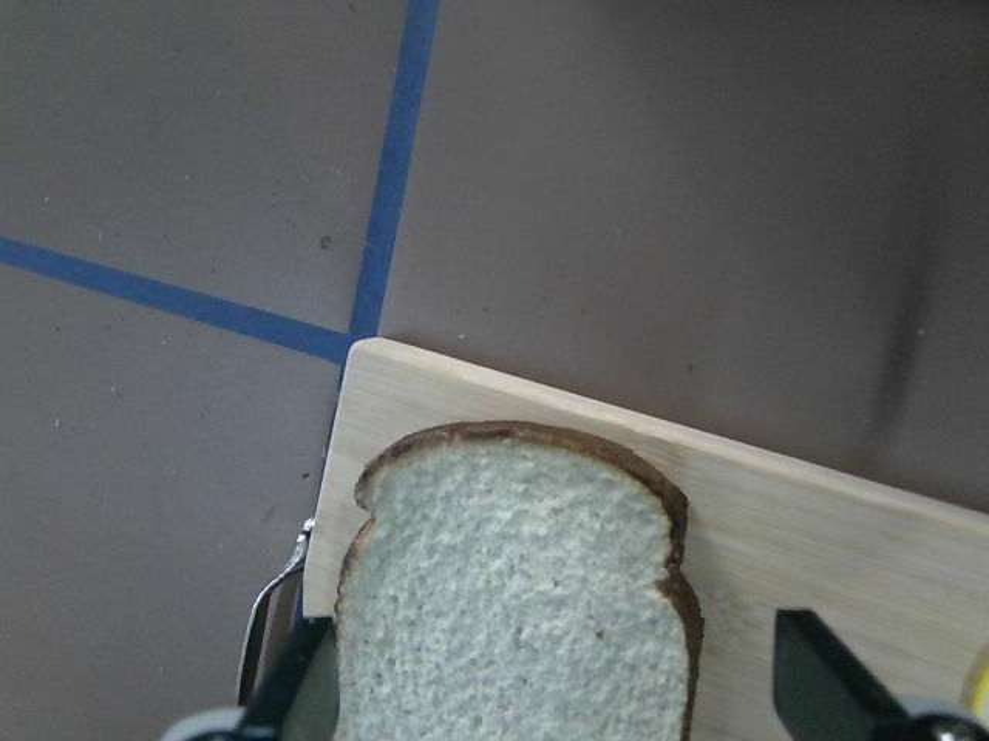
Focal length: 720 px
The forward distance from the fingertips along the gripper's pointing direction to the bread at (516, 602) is 0.03 m.
